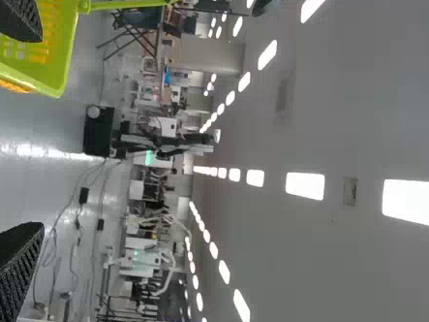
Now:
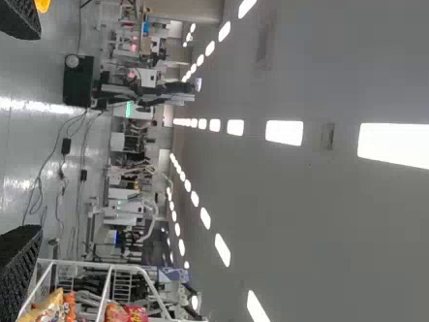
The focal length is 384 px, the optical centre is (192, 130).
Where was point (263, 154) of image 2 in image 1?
[284, 207]
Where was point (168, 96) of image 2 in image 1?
[186, 147]
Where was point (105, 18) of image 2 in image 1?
[127, 70]
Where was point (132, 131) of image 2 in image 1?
[151, 179]
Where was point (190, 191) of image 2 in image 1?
[209, 242]
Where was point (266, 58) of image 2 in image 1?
[286, 109]
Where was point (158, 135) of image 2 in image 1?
[177, 183]
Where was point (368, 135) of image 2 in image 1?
[391, 191]
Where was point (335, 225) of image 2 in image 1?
[361, 288]
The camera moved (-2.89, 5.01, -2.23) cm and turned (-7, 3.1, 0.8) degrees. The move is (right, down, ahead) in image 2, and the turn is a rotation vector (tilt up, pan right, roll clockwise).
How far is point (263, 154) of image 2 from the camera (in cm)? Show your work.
Same point in image 1: (284, 207)
Lens distortion: small
With the camera's turn undone = (284, 207) rotated by (7, -3.1, -0.8) degrees = (262, 157)
Parallax in y = 157 - 154 = 3 px, too small to triangulate
Estimated depth ≈ 540.5 cm
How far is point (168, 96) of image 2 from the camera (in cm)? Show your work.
Same point in image 1: (186, 147)
Lens distortion: small
With the camera's turn undone = (186, 147) rotated by (7, -3.1, -0.8) degrees = (165, 100)
Parallax in y = 100 - 96 = 4 px, too small to triangulate
Estimated depth ≈ 459.3 cm
